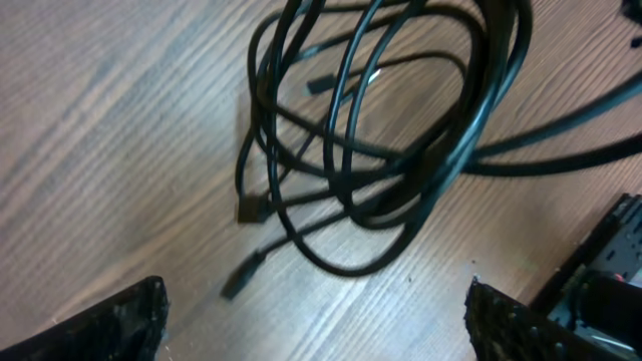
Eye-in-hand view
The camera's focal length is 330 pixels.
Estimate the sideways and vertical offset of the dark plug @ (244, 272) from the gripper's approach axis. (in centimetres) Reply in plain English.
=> Aligning the claw with the dark plug @ (244, 272) in the end effector's frame takes 7.0 cm to the left and 13.1 cm down.
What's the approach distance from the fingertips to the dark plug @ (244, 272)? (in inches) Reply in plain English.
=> Counting only the direction the gripper points, the dark plug @ (244, 272) is ahead of the jaw tips by 6.2 in.
